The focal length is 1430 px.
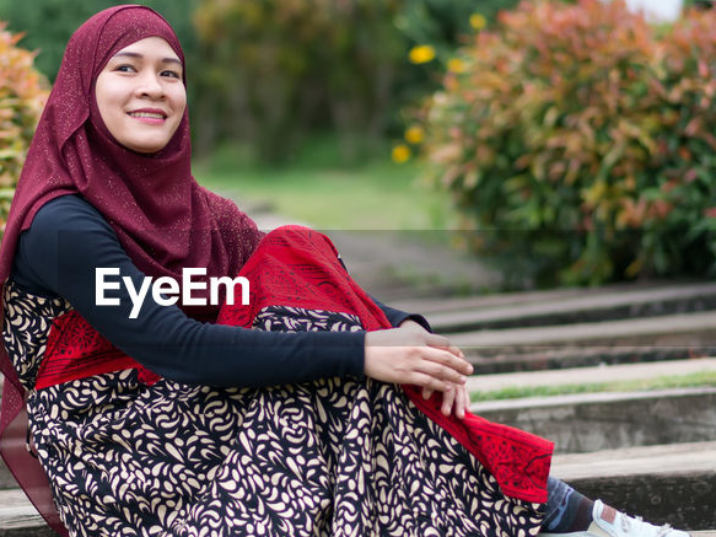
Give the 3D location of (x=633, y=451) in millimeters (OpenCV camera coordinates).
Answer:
(621, 414, 3257)

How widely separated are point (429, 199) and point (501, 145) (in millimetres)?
2762

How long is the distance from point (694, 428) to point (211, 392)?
1497mm

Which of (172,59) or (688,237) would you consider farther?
(688,237)

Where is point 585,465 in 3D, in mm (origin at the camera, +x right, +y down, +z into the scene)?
(492, 426, 3120)

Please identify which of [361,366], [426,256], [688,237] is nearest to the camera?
[361,366]

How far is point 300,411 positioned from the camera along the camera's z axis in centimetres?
251

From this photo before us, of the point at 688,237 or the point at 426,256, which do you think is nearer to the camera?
the point at 688,237

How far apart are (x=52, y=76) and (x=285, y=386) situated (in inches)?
339

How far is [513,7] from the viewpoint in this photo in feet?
35.5

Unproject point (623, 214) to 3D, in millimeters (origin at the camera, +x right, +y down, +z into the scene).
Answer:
(937, -191, 5109)

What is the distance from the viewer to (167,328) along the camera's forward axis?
2469mm

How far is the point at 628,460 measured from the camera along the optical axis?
3.16 meters

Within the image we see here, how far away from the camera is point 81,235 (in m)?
2.50

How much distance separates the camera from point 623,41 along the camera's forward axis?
518 cm

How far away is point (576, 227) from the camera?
17.6ft

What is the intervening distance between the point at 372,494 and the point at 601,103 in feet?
9.62

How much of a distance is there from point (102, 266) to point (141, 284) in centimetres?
8

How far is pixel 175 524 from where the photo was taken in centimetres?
256

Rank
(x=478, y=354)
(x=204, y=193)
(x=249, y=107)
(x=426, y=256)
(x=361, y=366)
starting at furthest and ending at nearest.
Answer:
(x=249, y=107) → (x=426, y=256) → (x=478, y=354) → (x=204, y=193) → (x=361, y=366)

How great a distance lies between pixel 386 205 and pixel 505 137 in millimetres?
3567

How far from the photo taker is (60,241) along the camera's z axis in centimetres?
251

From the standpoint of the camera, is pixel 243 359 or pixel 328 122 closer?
pixel 243 359
